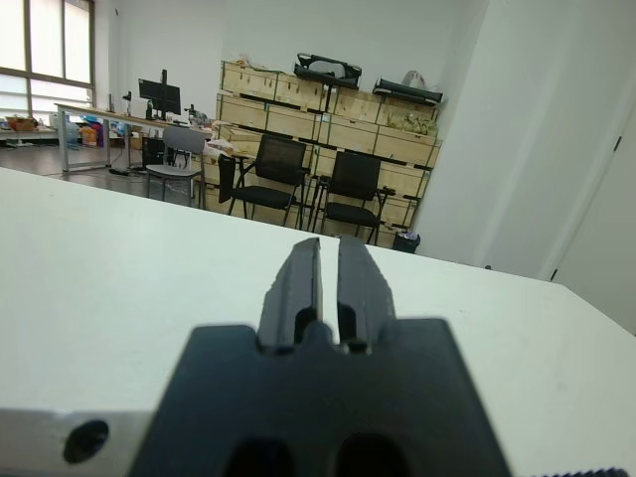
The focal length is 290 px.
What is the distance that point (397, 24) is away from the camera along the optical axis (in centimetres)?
287.7

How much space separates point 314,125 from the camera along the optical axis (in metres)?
3.074

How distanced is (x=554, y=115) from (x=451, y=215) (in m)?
1.006

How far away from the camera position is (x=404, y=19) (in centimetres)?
285.6

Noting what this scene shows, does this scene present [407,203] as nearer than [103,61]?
Yes

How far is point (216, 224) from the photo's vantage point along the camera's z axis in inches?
24.01

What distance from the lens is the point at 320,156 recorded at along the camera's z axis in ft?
9.696

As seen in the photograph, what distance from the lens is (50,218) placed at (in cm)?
47.3

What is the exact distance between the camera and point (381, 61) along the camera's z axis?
2.979 m

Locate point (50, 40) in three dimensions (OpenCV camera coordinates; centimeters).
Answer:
(-393.5, -304.6, 394.8)

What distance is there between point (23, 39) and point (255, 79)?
3.549m

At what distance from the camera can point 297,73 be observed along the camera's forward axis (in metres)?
2.921

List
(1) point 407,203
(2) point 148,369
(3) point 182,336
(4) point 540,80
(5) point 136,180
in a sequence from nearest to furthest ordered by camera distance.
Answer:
(2) point 148,369
(3) point 182,336
(4) point 540,80
(1) point 407,203
(5) point 136,180

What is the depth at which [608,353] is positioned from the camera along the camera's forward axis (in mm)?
430

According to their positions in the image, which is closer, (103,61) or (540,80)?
(540,80)

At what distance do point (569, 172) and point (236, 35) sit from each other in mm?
3394

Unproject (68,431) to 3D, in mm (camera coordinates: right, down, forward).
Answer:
(-164, 112, 181)

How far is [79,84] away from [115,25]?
123.6 cm

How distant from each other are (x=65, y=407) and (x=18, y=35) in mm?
6042

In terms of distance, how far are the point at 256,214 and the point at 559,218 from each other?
104.59 inches

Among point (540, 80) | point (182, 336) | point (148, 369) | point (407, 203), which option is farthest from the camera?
point (407, 203)

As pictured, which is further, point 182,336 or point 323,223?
point 323,223

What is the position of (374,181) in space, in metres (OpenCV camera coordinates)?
(0.440, -0.701, 2.803)
